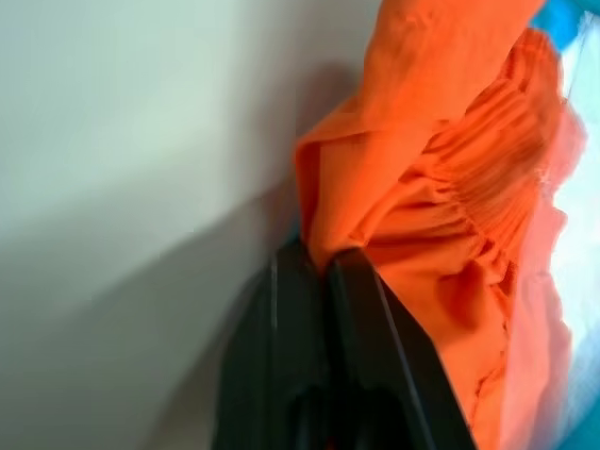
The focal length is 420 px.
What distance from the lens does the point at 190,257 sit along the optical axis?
0.278 ft

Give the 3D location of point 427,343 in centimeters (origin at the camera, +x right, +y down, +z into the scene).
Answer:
(2.0, 1.9, 6.7)

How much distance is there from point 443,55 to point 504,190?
2.33 inches

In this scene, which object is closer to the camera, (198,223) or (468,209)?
(198,223)

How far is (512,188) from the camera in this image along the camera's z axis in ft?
0.430

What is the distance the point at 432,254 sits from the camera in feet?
0.373

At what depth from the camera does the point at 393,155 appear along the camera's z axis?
86 millimetres

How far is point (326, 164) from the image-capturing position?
83mm

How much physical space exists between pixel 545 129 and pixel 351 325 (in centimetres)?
11.3

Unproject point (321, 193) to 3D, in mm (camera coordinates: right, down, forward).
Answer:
(4, -6, 83)

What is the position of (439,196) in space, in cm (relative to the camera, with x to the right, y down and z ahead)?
(3.8, -0.8, 11.6)

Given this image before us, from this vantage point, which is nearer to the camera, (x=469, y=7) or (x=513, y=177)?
(x=469, y=7)

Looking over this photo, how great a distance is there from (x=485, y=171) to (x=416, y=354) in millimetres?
82

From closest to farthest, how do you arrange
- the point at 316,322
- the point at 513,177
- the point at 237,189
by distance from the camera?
the point at 316,322
the point at 237,189
the point at 513,177

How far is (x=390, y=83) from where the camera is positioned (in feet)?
0.277

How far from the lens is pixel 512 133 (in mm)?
133

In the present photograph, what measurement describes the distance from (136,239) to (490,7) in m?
0.089

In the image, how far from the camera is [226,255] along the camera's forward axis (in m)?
0.090

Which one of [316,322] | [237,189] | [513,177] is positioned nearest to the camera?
[316,322]

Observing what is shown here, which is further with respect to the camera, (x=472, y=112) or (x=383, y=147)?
(x=472, y=112)

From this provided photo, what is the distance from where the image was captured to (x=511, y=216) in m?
0.132

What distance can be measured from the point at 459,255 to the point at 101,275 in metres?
0.091
